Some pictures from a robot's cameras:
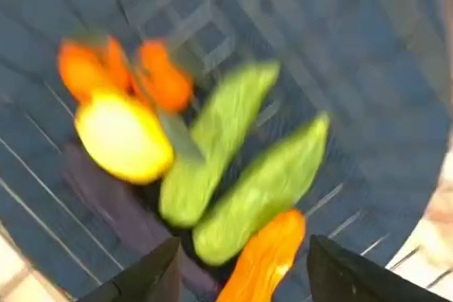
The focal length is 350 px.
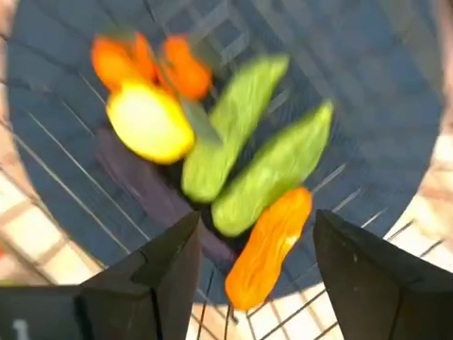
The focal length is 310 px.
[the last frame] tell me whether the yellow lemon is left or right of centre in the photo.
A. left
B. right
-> A
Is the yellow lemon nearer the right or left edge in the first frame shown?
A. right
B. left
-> B
